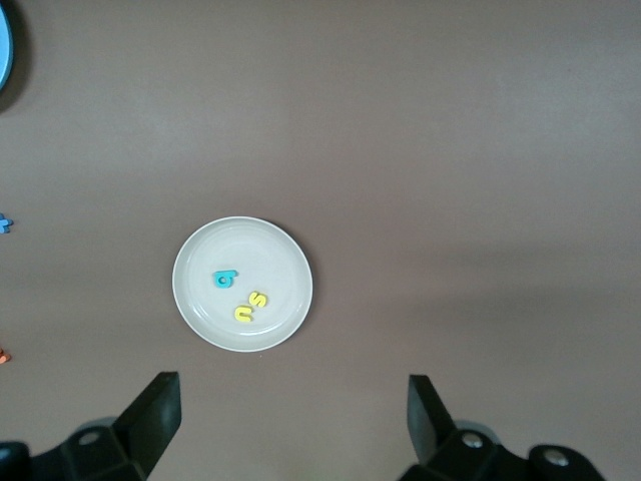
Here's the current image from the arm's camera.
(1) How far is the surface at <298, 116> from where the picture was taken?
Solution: 52.4 centimeters
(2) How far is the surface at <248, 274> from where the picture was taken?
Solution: 56.2 centimeters
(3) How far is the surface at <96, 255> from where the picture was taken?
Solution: 56.7 centimeters
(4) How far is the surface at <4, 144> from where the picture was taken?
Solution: 54.1 centimeters
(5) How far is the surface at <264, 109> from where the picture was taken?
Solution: 52.3 centimeters
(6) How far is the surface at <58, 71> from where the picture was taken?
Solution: 52.2 centimeters
